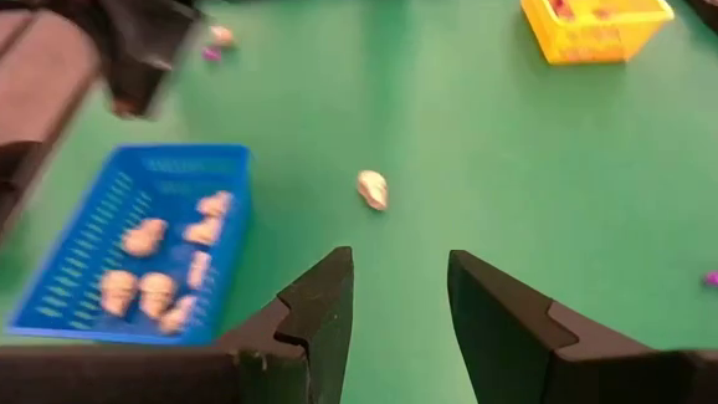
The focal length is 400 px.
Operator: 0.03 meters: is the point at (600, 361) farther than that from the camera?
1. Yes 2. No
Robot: 1. Yes
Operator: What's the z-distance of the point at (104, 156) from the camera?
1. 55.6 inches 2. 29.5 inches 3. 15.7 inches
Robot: 3. 15.7 inches
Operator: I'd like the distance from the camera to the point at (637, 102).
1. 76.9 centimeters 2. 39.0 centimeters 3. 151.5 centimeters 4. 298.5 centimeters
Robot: 2. 39.0 centimeters
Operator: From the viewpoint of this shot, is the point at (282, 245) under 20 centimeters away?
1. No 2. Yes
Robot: 1. No
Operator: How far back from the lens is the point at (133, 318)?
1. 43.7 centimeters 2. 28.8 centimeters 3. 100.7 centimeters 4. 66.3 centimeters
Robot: 2. 28.8 centimeters
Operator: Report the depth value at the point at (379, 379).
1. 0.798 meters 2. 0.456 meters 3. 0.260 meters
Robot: 3. 0.260 meters
